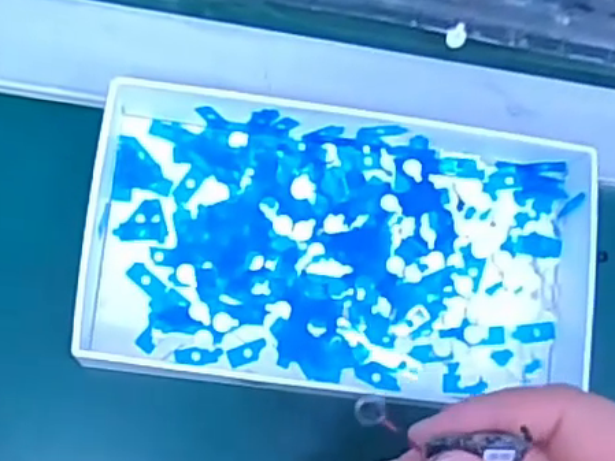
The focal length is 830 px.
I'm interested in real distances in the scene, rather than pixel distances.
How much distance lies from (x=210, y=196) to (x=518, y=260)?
117mm

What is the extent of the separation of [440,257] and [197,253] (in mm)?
89

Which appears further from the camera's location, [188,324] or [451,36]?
[451,36]

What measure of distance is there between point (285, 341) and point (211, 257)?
40mm

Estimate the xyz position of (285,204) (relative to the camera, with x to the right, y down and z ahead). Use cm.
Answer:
(-0.8, -0.9, 30.9)

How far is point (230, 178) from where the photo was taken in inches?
12.22

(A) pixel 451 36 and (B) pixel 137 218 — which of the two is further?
(A) pixel 451 36

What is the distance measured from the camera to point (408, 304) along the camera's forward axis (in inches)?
11.97

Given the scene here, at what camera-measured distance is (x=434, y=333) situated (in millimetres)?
304

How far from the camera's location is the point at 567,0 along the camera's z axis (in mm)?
326

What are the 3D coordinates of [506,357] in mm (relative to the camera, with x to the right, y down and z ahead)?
(73, 48, 305)

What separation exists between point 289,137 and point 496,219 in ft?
0.273

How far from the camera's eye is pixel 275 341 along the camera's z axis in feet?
0.968

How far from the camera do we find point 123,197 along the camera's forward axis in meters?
0.303

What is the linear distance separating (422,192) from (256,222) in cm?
6.4

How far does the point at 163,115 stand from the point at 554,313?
0.163 metres

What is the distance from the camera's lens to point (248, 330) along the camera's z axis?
295 millimetres

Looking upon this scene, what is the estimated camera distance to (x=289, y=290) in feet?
0.985

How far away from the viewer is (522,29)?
0.334 metres

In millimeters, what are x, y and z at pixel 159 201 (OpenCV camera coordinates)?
(-54, -10, 305)
